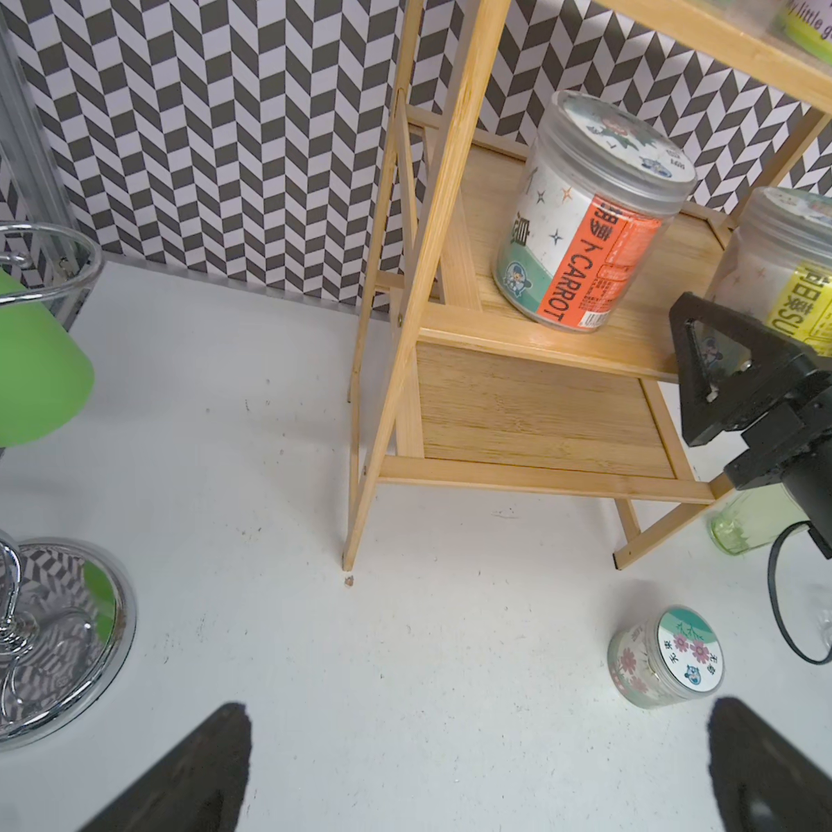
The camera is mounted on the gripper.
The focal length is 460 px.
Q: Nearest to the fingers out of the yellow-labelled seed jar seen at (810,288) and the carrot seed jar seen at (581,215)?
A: The carrot seed jar.
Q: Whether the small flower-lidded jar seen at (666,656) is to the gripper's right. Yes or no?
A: Yes.
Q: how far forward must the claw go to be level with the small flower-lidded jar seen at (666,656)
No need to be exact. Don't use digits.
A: Twenty-five centimetres.
